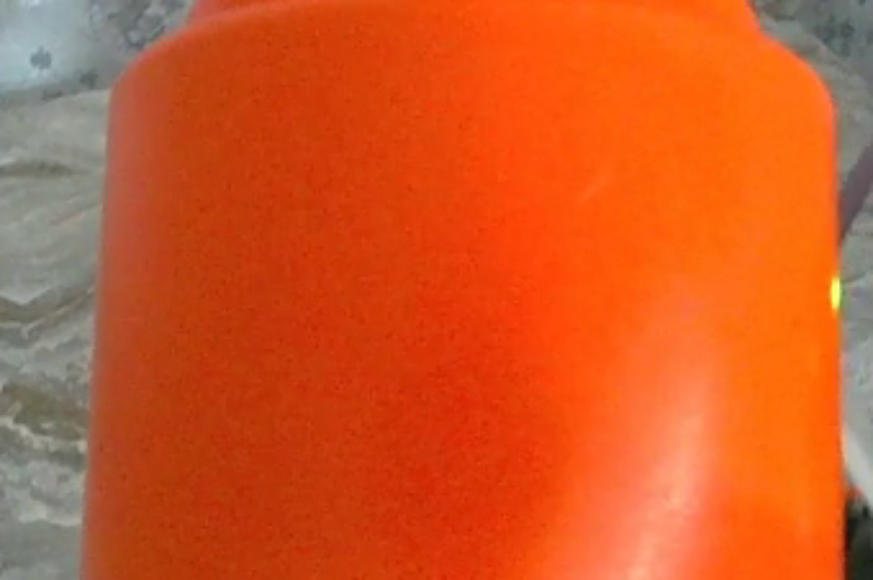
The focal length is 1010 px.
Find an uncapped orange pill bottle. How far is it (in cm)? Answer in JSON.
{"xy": [455, 334], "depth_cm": 5.4}
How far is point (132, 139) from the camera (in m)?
0.06
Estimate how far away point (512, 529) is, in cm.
5.3
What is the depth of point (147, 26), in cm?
55.2
